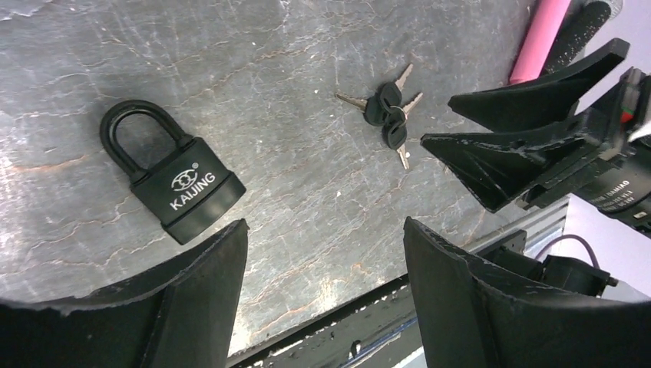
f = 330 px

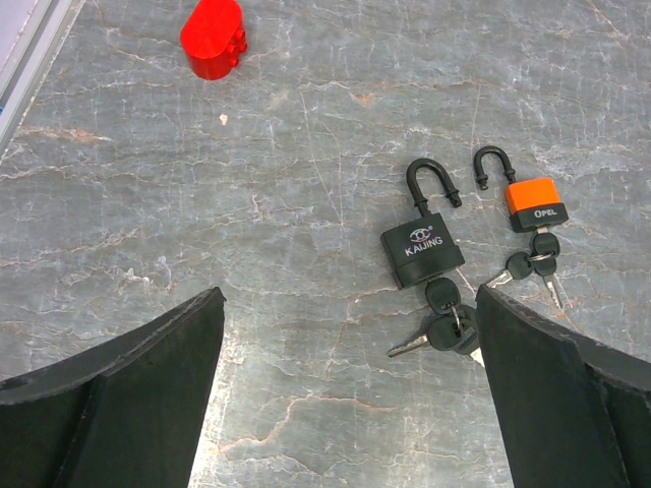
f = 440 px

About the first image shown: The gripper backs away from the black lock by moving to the right.
